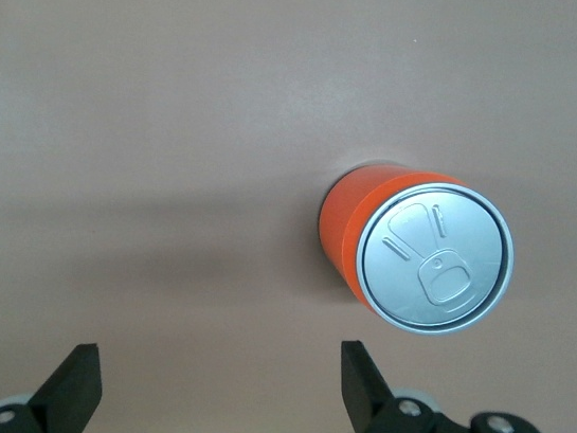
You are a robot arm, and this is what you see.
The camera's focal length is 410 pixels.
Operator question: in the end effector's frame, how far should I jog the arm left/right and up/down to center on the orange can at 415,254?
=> 0.191 m to the right; 0.031 m down
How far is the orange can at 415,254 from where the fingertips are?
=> 0.328 m
